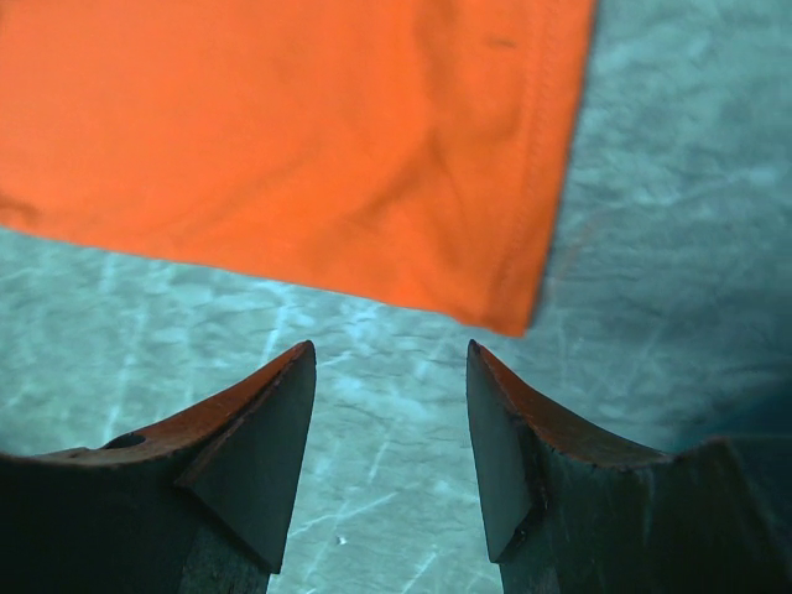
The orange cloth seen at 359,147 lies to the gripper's left.
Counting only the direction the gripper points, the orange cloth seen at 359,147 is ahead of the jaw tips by 9.0 centimeters.
